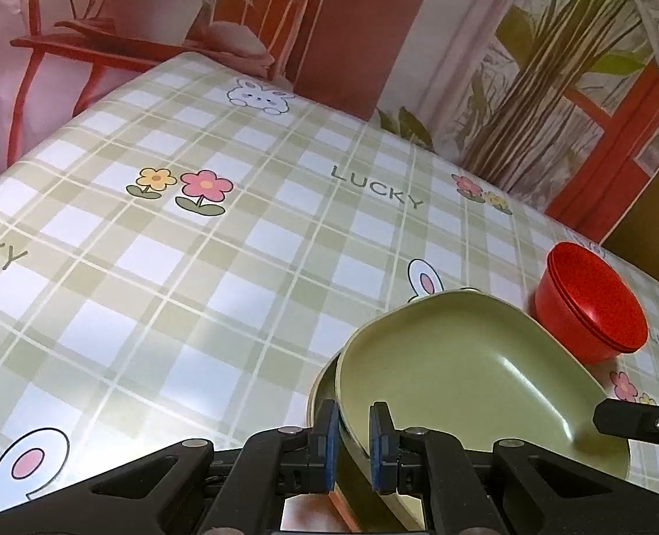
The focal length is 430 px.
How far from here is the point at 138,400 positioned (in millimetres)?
190

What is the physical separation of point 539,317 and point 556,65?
312 millimetres

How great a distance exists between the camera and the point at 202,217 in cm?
29.2

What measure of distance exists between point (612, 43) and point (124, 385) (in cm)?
56.3

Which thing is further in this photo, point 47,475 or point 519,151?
point 519,151

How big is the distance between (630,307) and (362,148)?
30.3 centimetres

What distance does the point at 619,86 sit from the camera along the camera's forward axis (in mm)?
409

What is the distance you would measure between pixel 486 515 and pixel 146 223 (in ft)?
0.872

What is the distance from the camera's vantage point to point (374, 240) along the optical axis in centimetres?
33.6

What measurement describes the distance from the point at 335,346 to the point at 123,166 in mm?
212

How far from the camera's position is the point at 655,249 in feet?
1.763

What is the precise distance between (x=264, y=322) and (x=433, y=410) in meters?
0.108

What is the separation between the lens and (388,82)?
19.85 inches

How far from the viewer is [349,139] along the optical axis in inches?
17.53

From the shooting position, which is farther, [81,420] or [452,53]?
[452,53]

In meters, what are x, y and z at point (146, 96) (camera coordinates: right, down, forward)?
(-0.183, -0.173, 0.386)

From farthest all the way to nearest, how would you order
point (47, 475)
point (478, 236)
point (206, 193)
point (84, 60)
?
1. point (84, 60)
2. point (478, 236)
3. point (206, 193)
4. point (47, 475)

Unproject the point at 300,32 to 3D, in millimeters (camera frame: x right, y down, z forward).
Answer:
(-37, -288, 476)

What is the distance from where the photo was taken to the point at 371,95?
524 mm

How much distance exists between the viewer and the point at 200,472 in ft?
0.268

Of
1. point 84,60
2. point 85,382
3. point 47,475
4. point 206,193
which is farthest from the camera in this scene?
point 84,60

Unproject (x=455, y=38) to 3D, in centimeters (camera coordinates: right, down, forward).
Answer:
(14.1, -26.9, 44.0)

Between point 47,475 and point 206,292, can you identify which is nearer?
point 47,475
